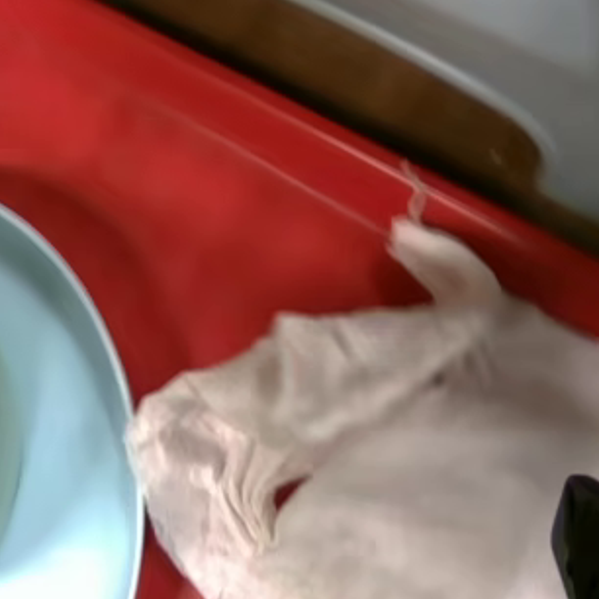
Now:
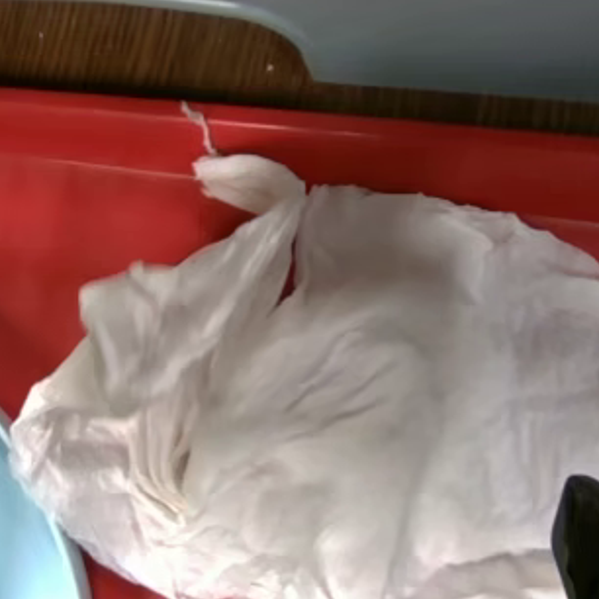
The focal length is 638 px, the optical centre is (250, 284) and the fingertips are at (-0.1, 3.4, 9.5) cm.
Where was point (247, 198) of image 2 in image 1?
[433, 278]
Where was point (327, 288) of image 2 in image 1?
[475, 396]
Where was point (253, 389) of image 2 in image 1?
[375, 464]
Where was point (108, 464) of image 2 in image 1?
[203, 461]
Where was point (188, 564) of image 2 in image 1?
[242, 583]
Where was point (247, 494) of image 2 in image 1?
[327, 550]
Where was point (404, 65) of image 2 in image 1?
out of view
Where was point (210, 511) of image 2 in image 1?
[286, 550]
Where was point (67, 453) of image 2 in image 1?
[174, 436]
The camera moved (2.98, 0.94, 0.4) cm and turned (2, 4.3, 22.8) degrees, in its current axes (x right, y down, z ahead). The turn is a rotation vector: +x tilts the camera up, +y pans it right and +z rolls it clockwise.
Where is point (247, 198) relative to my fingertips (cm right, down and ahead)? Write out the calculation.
In image 1: (433, 278)
Lens distortion: small
With the camera's turn undone = (433, 278) rotated by (-2, -4.3, -22.8) degrees = (371, 240)
Shift in x = 371 - 247 = 124 px
Pixels from centre = 371 - 250 = 121 px
Depth = (focal length · move right - pixels from centre · move ahead) / shift = (638 · 2.98 - 121 · 0.4) / 124 = (1901.24 - 48.4) / 124 = 1852.84 / 124 = 14.9 cm
Right of the camera = (x - centre x) · depth / focal length = (247 - 250) · 14.9 / 638 = -0.1 cm
Down from the camera = (y - centre y) · depth / focal length = (198 - 284) · 14.9 / 638 = -2.0 cm
From the fingertips = (right, down, depth) - fingertips = (-0.1, -2.0, 14.9) - (-0.1, 3.4, 9.5) = (0.0, -5.4, 5.4) cm
Between the fingers? no
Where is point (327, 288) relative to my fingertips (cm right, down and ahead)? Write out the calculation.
In image 1: (475, 396)
Lens distortion: small
With the camera's turn undone = (475, 396) rotated by (-2, -4.3, -22.8) degrees = (454, 330)
Shift in x = 454 - 327 = 127 px
Pixels from centre = 454 - 250 = 204 px
Depth = (focal length · move right - pixels from centre · move ahead) / shift = (638 · 2.98 - 204 · 0.4) / 127 = (1901.24 - 81.6) / 127 = 1819.64 / 127 = 14.3 cm
Right of the camera = (x - centre x) · depth / focal length = (327 - 250) · 14.3 / 638 = 1.7 cm
Down from the camera = (y - centre y) · depth / focal length = (288 - 284) · 14.3 / 638 = 0.1 cm
From the fingertips = (right, down, depth) - fingertips = (1.7, 0.1, 14.3) - (-0.1, 3.4, 9.5) = (1.8, -3.3, 4.8) cm
Between the fingers? no
